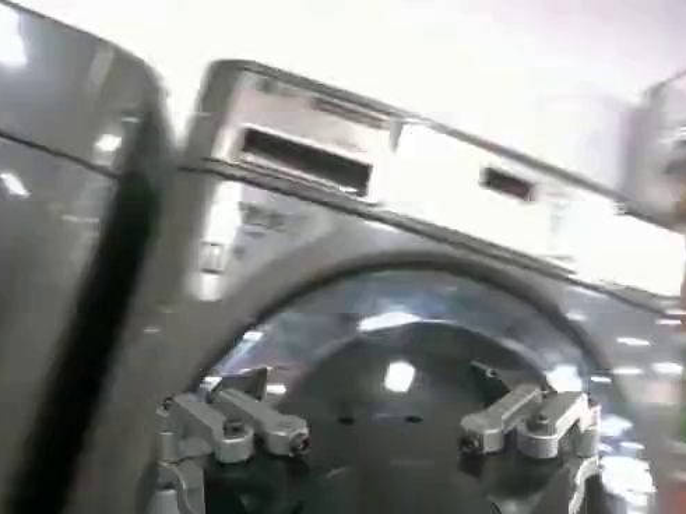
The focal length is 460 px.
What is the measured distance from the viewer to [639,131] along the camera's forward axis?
1.855 m

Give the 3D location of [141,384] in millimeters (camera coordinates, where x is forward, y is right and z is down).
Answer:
(464, -202, 128)

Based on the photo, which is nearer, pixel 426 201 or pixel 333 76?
pixel 426 201

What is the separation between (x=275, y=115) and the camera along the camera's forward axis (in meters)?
0.515

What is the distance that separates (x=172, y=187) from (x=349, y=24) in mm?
1274

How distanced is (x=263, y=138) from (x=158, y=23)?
43.15 inches

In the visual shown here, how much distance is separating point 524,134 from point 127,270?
1534 millimetres

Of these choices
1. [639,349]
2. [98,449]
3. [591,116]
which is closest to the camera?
[98,449]

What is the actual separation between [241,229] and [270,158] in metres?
0.087

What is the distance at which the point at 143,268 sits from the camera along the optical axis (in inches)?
19.26

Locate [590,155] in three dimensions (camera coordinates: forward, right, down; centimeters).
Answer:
(175.7, 95.0, -38.8)

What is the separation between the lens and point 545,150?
1697mm

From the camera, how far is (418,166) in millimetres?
540

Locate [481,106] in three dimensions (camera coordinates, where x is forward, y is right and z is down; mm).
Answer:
(1642, 492, -532)

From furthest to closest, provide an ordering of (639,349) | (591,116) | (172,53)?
(591,116), (172,53), (639,349)

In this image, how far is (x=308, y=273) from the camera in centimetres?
48.8

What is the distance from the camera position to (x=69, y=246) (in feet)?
1.608

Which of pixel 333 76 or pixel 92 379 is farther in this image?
pixel 333 76

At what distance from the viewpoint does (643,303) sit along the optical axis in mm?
593

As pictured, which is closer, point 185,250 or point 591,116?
point 185,250

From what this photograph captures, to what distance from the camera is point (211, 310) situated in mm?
468

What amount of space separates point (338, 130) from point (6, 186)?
1.124ft

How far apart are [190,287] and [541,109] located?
1.645 m
